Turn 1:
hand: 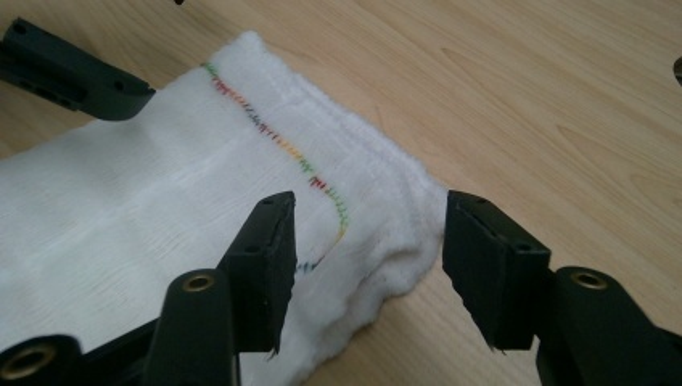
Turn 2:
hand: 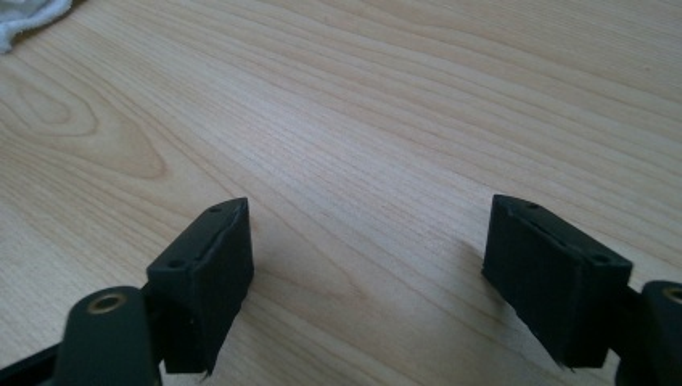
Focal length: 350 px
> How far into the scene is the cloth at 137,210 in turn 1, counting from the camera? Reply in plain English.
Depth: 0.142 m.
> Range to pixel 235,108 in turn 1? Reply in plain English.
0.165 m, roughly.
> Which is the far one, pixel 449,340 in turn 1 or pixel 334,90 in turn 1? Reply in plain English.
Pixel 334,90 in turn 1 is the more distant one.
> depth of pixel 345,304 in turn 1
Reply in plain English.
Somewhere near 0.126 m.
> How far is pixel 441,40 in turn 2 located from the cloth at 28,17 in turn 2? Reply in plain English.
That's roughly 0.196 m.
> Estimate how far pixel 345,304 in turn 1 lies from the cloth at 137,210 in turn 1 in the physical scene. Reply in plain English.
Roughly 0.092 m.
